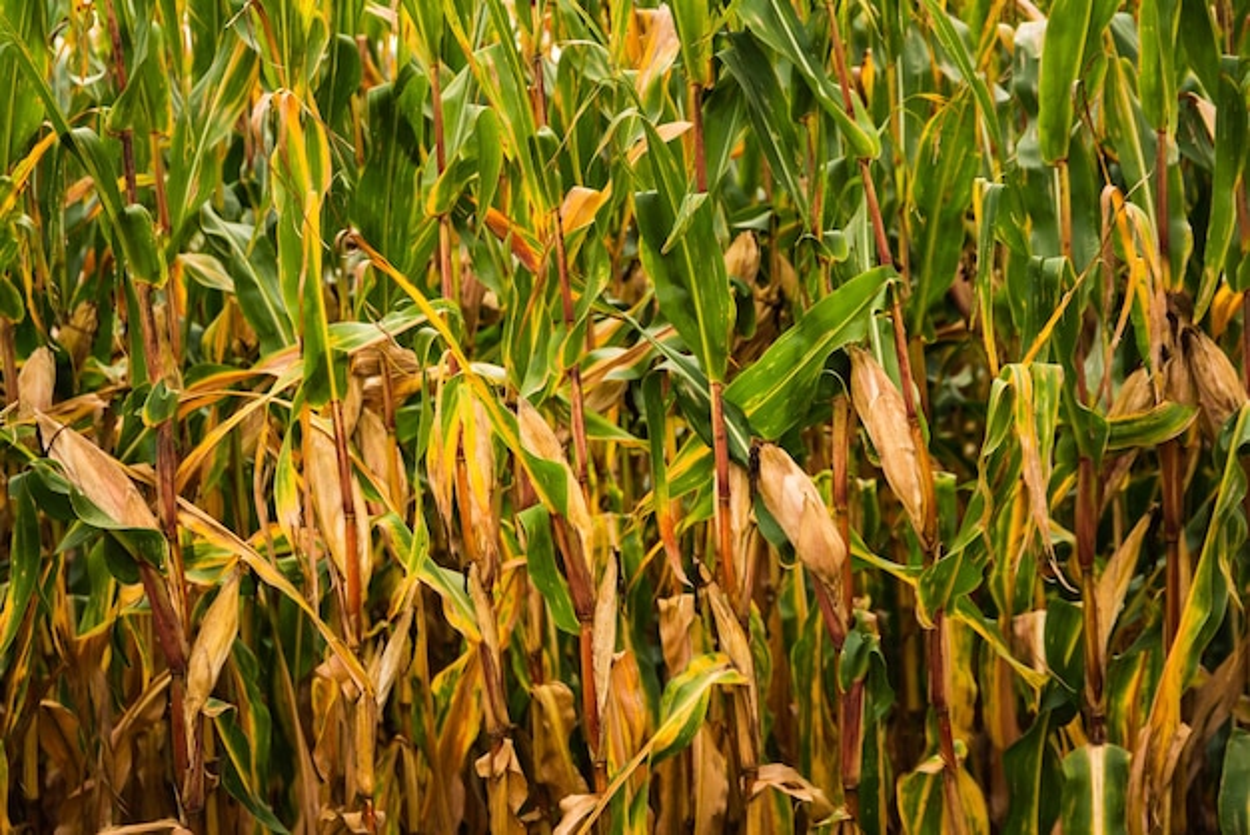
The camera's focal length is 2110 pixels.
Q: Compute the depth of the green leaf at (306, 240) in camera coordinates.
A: 263.0 centimetres
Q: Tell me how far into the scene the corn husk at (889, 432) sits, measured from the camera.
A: 265.4 centimetres
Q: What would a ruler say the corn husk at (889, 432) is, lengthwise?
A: 24.4 centimetres
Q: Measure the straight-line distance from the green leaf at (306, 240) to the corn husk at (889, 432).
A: 76.8 centimetres
